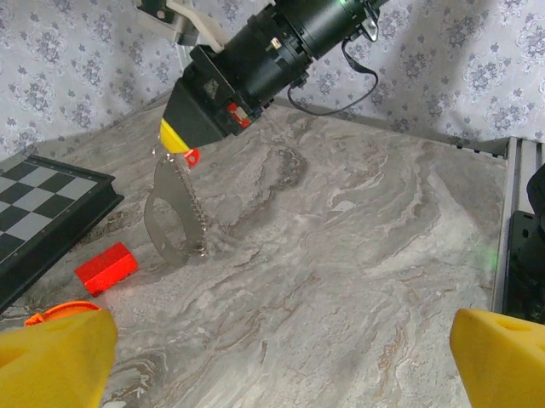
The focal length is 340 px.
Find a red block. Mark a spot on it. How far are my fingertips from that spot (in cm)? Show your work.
Where the fingertips would meet: at (281, 330), depth ≈ 9.3 cm
Red block: at (111, 267), depth ≈ 38.9 cm
Forward = object depth − fingertip depth = 38.9 − 9.3 = 29.6 cm
Right of the fingertips ≈ -19.5 cm
Down from the fingertips ≈ 3.9 cm
Total distance = √(forward² + right² + down²) = √(29.6² + (-19.5)² + 3.9²) = 35.7 cm
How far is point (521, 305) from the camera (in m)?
0.36
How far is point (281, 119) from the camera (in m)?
0.68
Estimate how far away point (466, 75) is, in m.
0.58
